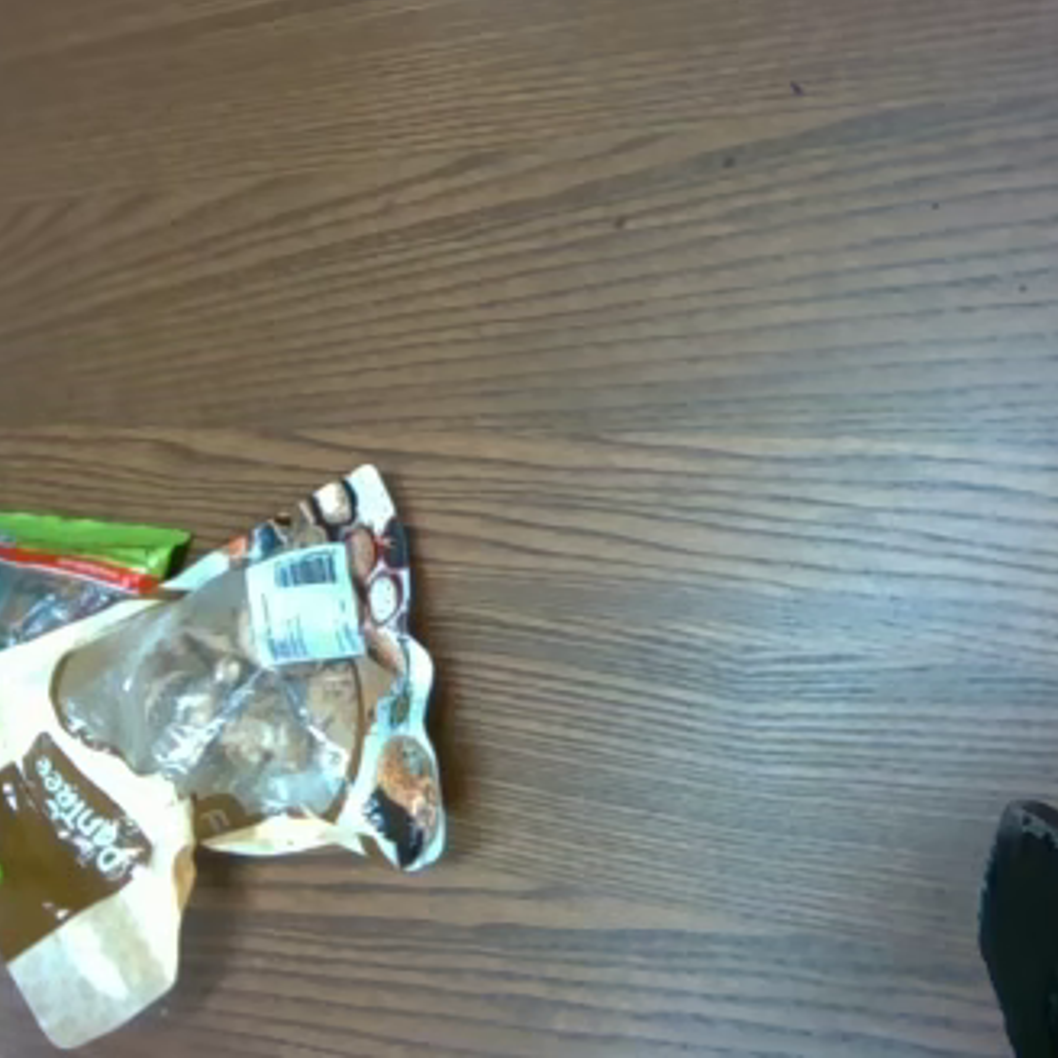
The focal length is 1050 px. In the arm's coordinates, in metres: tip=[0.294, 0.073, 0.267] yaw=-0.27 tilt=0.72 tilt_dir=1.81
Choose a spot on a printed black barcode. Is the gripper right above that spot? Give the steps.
Printed black barcode: at (311, 569)
Where the gripper would land: (806, 724)
Offset right in the image ≈ -0.177 m
Offset up in the image ≈ 0.055 m
Image right, in the arm's axes = (cos(yaw), sin(yaw)) = (cos(-0.27), sin(-0.27)) = (0.964, -0.267)
Image up, in the arm's axes = (-sin(yaw), cos(yaw)) = (0.267, 0.964)
Move = offset right × image right + offset up × image up = -0.177 × (0.964, -0.267) + 0.055 × (0.267, 0.964) = (-0.156, 0.100) m
Target = tip + move = (0.294, 0.073) + (-0.156, 0.100) = (0.138, 0.173) m
Length of the move = √((-0.156)² + 0.100²) = 0.185 m
Lined up (within 0.02 m)? 0.185 ≥ 0.02, so no
